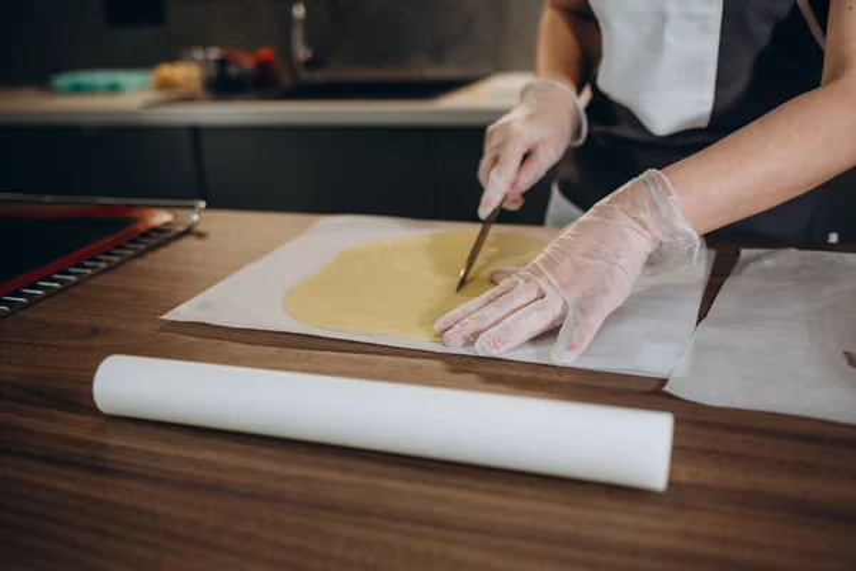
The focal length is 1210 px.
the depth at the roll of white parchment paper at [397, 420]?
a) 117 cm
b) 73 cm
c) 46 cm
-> b
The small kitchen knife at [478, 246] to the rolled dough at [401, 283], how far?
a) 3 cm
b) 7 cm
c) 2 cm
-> b
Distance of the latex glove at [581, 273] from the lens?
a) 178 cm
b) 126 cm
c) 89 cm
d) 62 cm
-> c
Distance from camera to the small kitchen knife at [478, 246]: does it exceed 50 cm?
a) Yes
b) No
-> a
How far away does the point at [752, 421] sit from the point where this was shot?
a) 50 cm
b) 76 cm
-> b
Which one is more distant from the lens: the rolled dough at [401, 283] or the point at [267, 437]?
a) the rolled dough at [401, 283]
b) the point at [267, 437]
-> a
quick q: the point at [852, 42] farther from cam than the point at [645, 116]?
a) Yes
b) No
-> b
